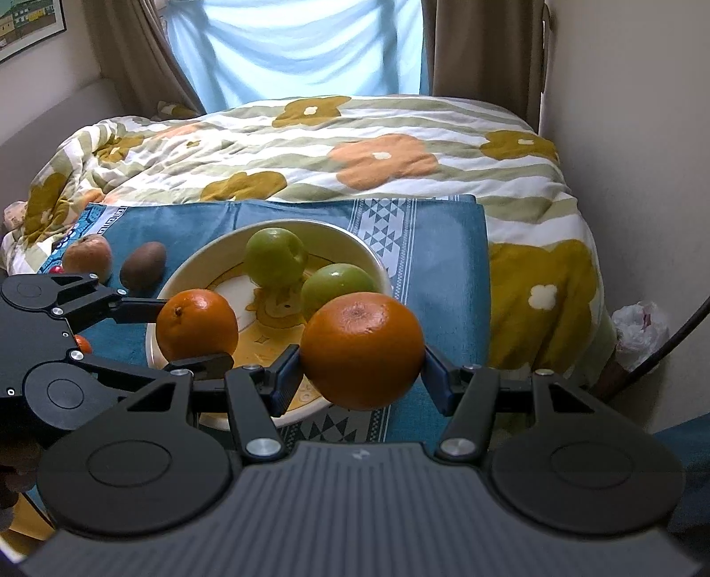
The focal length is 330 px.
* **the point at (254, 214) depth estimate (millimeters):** 371
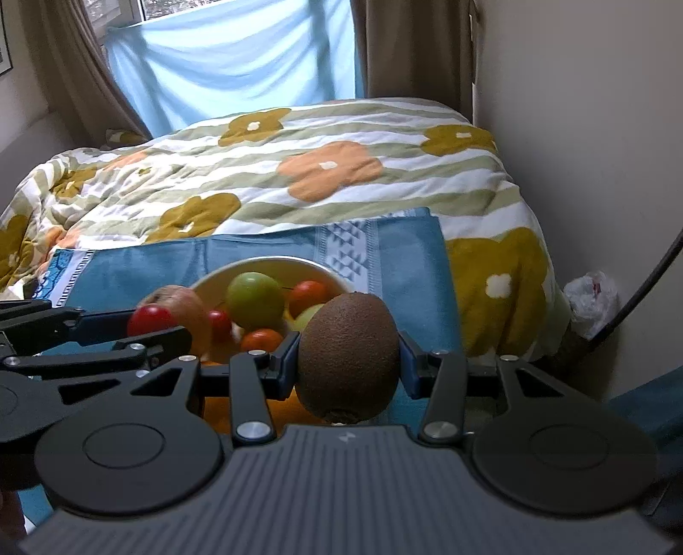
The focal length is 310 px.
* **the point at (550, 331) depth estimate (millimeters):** 540
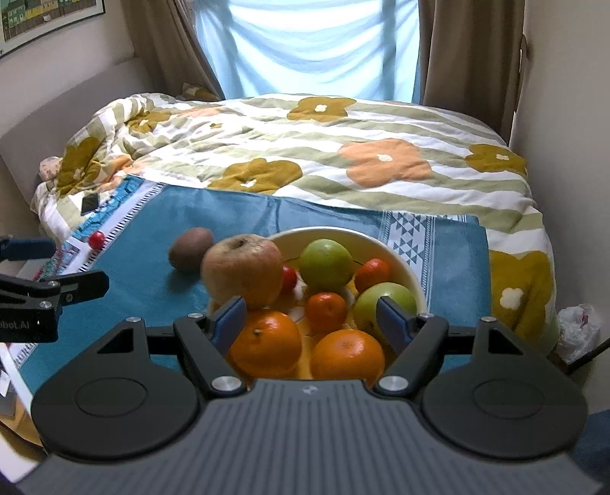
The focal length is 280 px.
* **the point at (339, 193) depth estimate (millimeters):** 729
